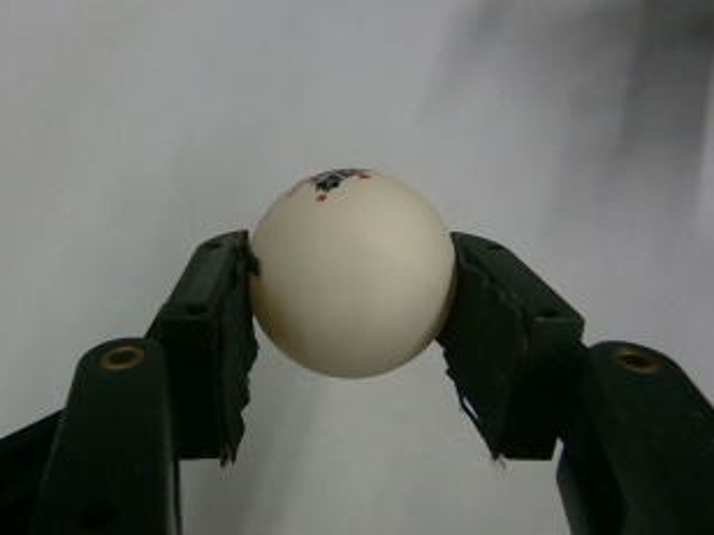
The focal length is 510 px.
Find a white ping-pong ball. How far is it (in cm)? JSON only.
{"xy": [351, 242], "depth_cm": 7.4}
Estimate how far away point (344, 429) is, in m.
0.20
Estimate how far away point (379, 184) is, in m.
0.08
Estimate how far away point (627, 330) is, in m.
0.21
